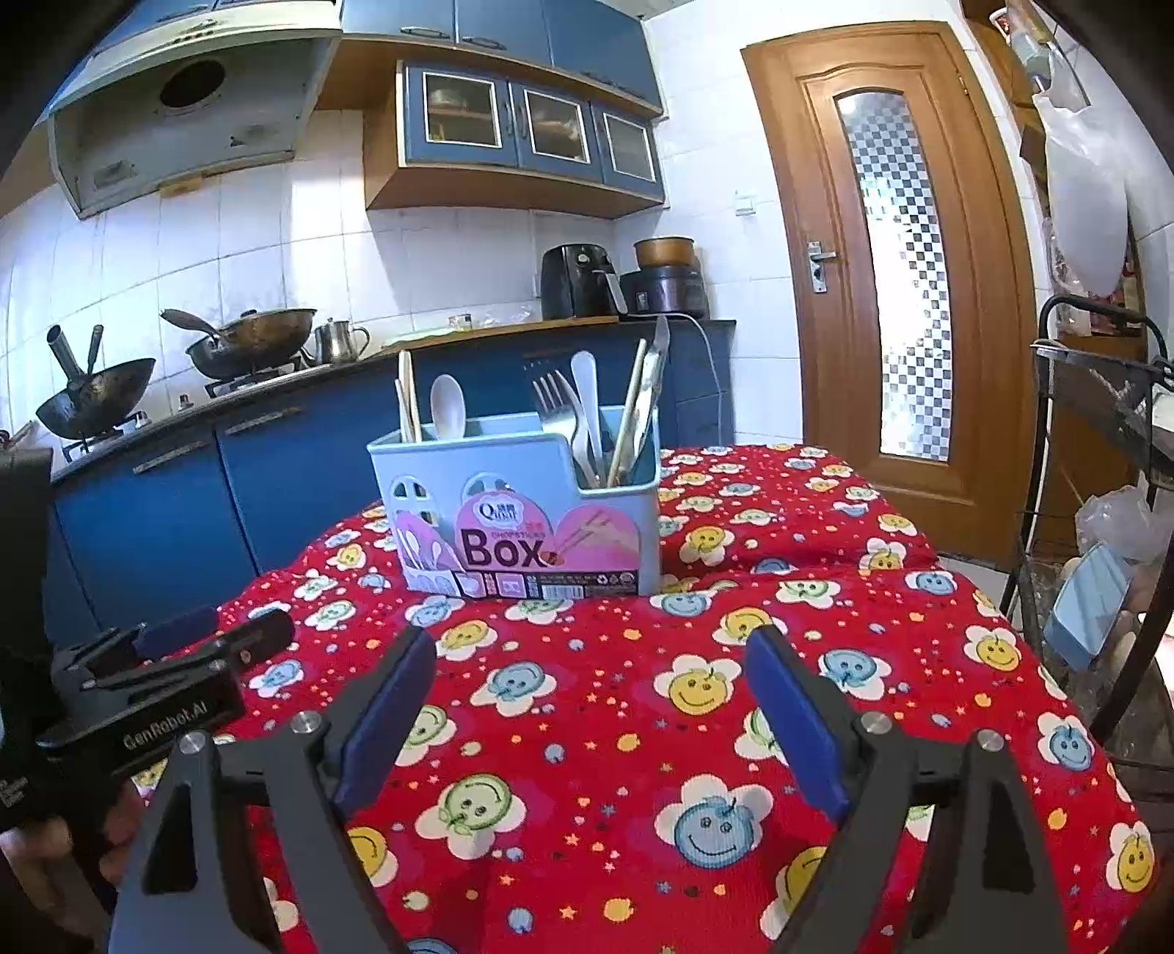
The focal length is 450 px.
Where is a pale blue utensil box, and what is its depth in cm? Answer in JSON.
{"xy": [503, 459], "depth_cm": 25.3}
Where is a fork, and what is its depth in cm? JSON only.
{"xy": [560, 415], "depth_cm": 29.6}
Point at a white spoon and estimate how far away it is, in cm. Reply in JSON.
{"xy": [446, 398], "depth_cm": 30.6}
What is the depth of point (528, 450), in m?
0.248
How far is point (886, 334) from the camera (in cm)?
113.0
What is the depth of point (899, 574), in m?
0.232
